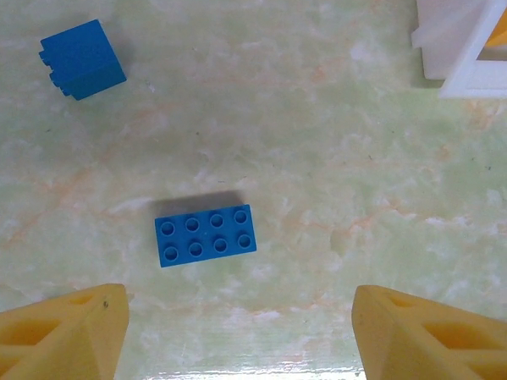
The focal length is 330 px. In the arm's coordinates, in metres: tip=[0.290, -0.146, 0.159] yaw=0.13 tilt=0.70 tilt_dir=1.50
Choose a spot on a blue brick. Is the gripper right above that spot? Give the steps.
Blue brick: at (206, 236)
Spot straight below the gripper: (209, 253)
Gap right in the image ≈ -0.003 m
Gap up in the image ≈ 0.010 m
Image right, in the arm's axes = (cos(yaw), sin(yaw)) = (cos(0.13), sin(0.13)) = (0.992, 0.130)
Image up, in the arm's axes = (-sin(yaw), cos(yaw)) = (-0.130, 0.992)
Move = gap right × image right + gap up × image up = -0.003 × (0.992, 0.130) + 0.010 × (-0.130, 0.992) = (-0.004, 0.010) m
New position = tip + move = (0.290, -0.146) + (-0.004, 0.010) = (0.286, -0.136) m
Length of the move = √((-0.004)² + 0.010²) = 0.011 m
Lined up (within 0.02 m)? 0.011 < 0.02, so yes
